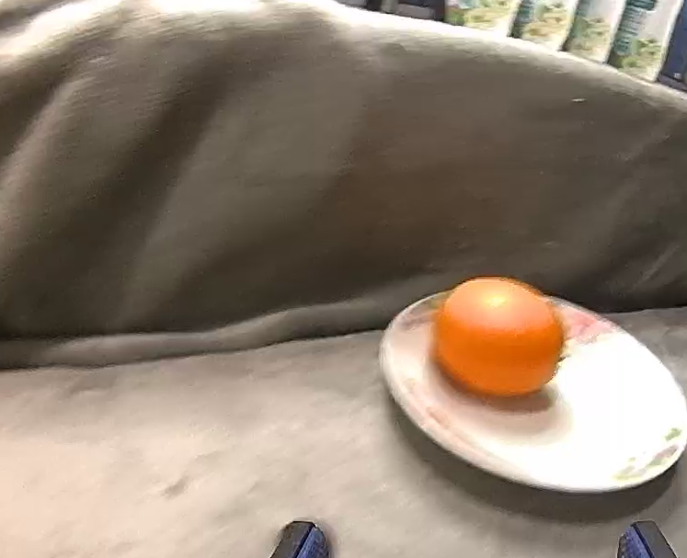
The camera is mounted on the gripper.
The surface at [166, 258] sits 30.9 cm from the camera.
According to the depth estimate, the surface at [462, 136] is 32.0 cm from the camera.
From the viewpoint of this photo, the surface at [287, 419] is 28.0 cm away.
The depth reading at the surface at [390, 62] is 28.5 cm.
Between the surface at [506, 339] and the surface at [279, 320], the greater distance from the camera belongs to the surface at [279, 320].
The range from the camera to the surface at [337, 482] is 24.7 cm.
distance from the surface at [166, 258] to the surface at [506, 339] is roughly 19.1 cm
